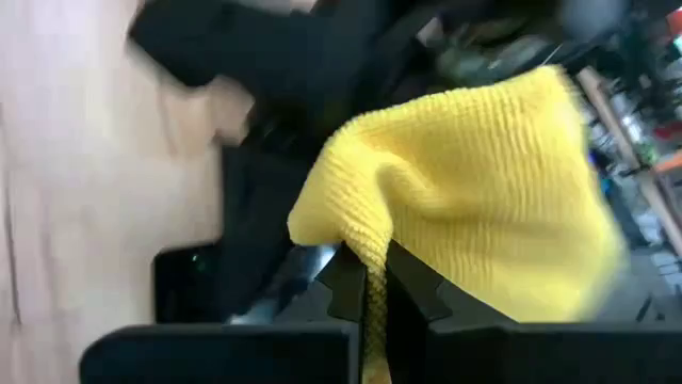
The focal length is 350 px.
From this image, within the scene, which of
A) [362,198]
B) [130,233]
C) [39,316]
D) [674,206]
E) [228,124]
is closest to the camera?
[362,198]

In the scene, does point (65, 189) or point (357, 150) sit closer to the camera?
point (357, 150)

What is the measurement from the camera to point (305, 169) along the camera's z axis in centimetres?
13.7

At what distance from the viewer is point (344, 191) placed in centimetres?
9.0

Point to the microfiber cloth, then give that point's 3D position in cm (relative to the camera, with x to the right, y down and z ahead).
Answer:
[481, 203], at (4.1, 0.3, 10.0)

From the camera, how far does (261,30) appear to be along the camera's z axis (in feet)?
0.351

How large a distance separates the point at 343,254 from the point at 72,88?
0.648 feet

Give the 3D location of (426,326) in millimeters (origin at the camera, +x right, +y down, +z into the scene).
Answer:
(15, 23, 58)

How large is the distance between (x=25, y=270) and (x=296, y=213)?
0.137 m

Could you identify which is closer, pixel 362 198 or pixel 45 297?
pixel 362 198

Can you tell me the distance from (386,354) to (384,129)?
0.197ft

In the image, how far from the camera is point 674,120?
2.045 metres

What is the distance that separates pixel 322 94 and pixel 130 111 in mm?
150

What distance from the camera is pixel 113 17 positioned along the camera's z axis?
0.224m

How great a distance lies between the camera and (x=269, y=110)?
124mm

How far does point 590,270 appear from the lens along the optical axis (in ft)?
0.341

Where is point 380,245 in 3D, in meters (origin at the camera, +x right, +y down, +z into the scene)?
(0.011, 0.013, 0.087)

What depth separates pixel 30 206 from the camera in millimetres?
160
